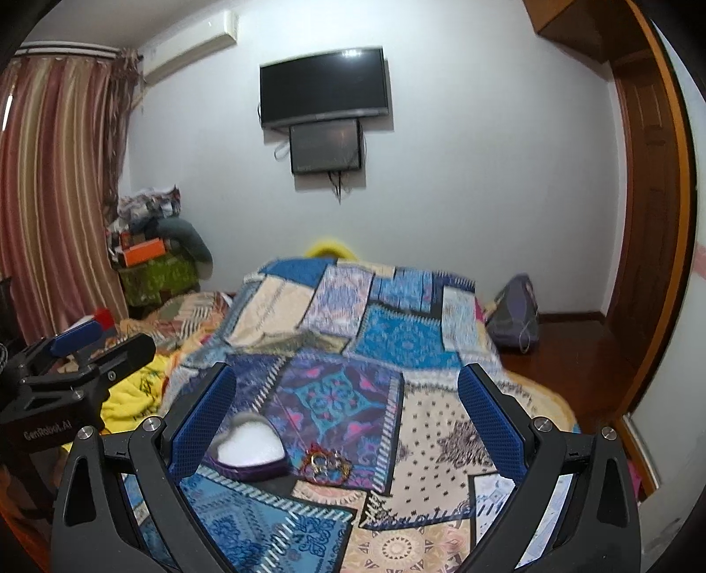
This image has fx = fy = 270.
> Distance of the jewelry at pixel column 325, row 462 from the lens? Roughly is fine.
Close to 31 cm.
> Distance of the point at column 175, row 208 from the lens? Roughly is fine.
Close to 161 cm.
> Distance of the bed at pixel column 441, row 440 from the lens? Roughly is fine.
Close to 32 cm.
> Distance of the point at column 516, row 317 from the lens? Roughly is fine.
Close to 128 cm.
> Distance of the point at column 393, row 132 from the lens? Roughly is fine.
Close to 131 cm.
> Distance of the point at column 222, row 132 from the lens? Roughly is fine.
Close to 144 cm.
